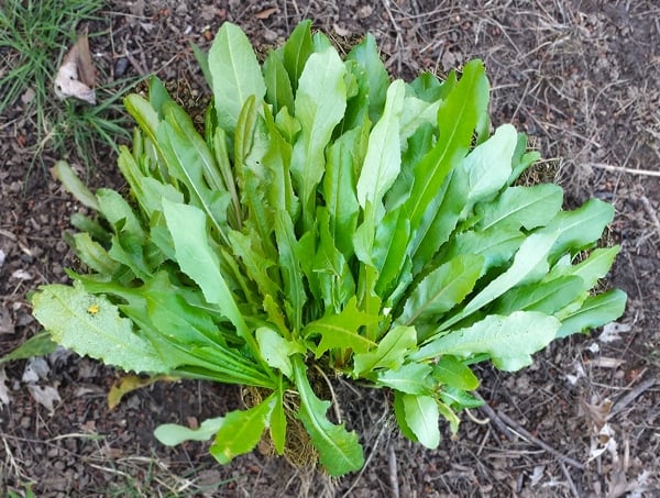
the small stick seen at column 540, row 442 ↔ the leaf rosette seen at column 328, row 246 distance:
28cm
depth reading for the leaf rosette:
74cm
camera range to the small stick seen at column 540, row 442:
89cm
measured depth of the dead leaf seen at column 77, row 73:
88cm
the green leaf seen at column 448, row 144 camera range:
73cm
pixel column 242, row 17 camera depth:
89cm
